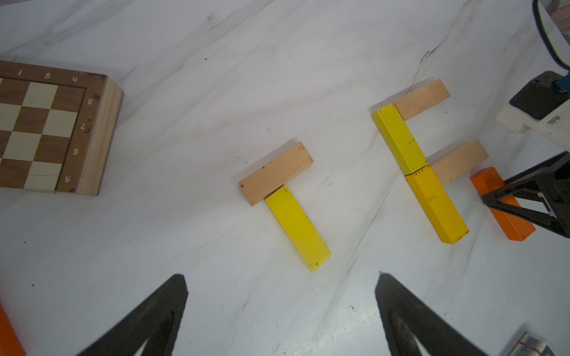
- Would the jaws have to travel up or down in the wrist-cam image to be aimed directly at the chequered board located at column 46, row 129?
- Up
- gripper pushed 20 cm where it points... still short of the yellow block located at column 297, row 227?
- No
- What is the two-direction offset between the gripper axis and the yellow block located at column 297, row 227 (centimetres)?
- 1.7 cm right; 6.2 cm down
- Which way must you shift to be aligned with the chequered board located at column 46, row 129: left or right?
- Left
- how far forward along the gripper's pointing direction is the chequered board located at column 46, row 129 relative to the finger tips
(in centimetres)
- 13.1 cm
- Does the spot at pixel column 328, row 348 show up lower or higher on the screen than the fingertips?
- Lower
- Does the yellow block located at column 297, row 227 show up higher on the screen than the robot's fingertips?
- Yes
